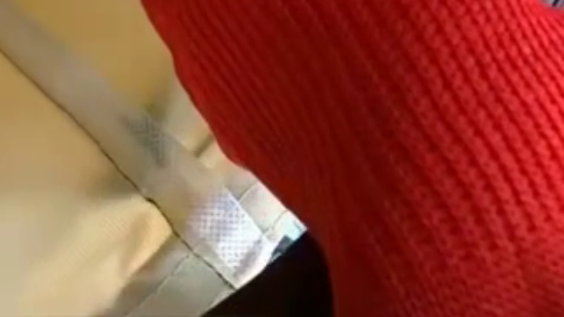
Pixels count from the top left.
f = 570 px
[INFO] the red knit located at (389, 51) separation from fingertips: 5.4 cm
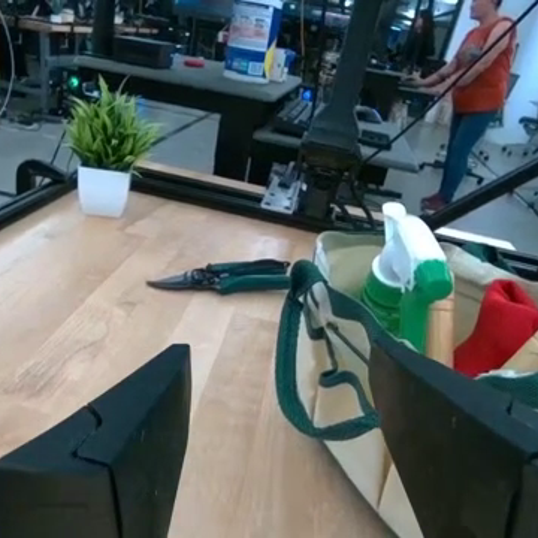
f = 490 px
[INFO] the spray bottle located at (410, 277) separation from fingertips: 14.8 cm
